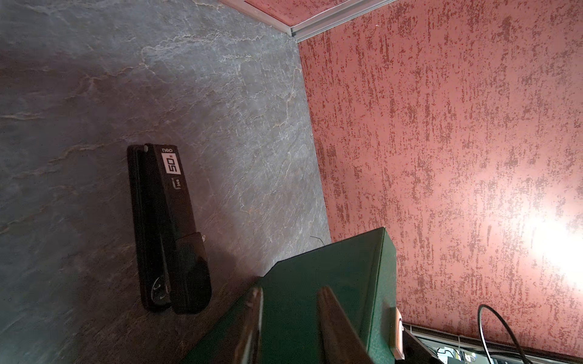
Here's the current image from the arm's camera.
Tell me the distance from the viewpoint to the surface at (193,154). Give it in inches. Tell me briefly. Answer: Depth: 9.9 inches.
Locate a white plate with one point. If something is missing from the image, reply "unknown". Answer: unknown
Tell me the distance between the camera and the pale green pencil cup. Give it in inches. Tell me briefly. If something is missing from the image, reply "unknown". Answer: unknown
